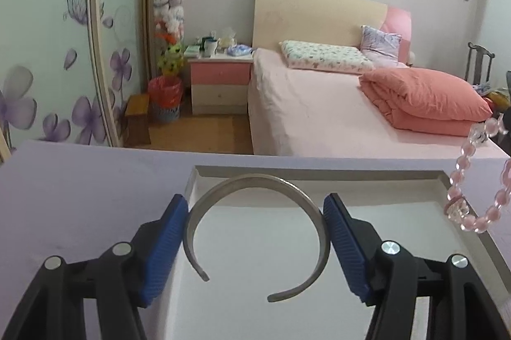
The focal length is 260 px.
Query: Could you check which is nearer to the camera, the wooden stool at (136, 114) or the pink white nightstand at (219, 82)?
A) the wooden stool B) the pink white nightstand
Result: A)
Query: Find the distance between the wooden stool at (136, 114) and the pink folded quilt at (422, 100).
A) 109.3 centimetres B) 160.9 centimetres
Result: B)
